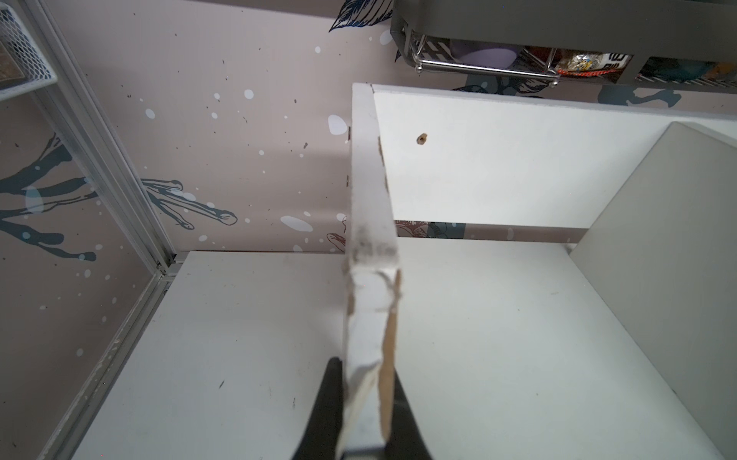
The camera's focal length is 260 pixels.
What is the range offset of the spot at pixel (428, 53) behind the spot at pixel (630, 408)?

7.9 cm.

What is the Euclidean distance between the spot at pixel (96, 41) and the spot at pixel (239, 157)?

20.0 cm.

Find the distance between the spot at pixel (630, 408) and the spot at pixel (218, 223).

56.8 cm.

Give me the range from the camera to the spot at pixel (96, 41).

32.1 cm.

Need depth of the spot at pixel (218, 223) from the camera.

50.2 cm.

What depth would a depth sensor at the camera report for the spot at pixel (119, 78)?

34.7 cm.

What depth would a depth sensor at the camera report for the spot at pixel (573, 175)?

16.5 cm.

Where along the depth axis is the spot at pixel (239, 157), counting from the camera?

43.1 cm.

